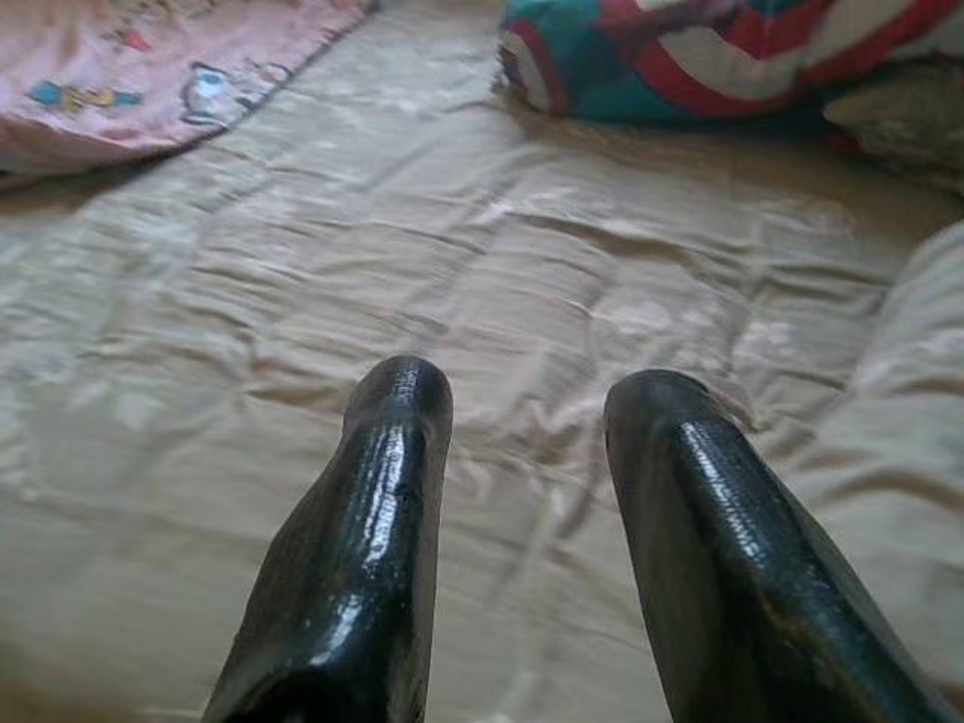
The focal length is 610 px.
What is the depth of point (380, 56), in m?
1.010
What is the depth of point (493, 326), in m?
0.573
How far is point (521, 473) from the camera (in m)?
0.449
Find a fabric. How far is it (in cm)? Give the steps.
Position in the image: (630, 61)
Edge pixels: (502, 61), (889, 61)
Apparent span = 889 - 502 = 387 px
Physical span ~ 49.3 cm
Distance = focal length * physical span / apparent span = 610 * 49.3 / 387 = 77.7 cm
